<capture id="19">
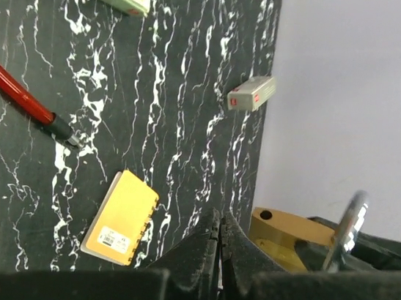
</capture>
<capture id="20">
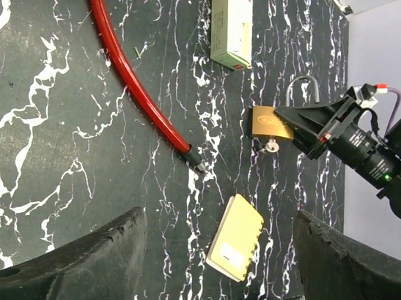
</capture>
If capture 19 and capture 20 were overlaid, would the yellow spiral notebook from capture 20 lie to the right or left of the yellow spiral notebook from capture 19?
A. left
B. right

B.

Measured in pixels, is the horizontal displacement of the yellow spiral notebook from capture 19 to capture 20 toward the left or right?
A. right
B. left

A.

